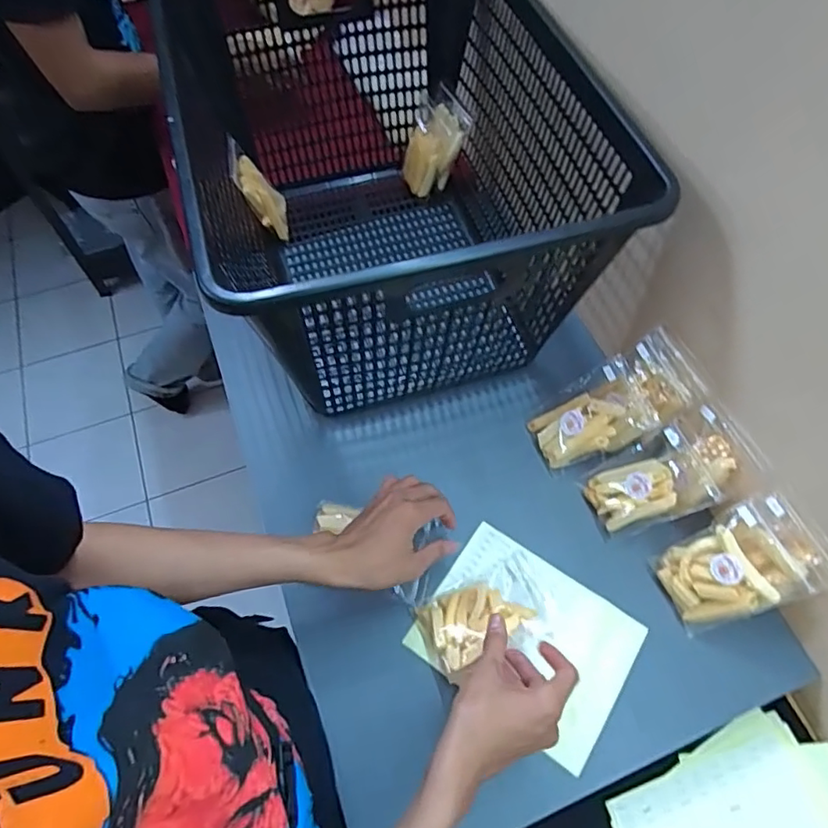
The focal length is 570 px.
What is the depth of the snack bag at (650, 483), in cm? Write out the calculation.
Edges: (593, 510), (736, 461)
Real span ~ 17.1 cm
Span in the image = sqrt((736 - 593)**2 + (510 - 461)**2) = 151 px
Depth = focal length * real span / span in the image = 570 * 17.1 / 151 = 64.5 cm
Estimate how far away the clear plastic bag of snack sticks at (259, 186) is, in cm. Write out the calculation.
Edges: (227, 148), (289, 231)
Real span ~ 15.2 cm
Span in the image = sqrt((289 - 227)**2 + (231 - 148)**2) = 104 px
Depth = focal length * real span / span in the image = 570 * 15.2 / 104 = 83.3 cm
